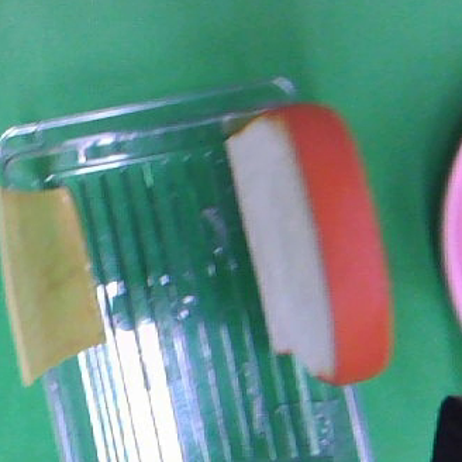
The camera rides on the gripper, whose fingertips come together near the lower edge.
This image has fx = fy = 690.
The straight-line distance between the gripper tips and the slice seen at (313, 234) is twelve centimetres.
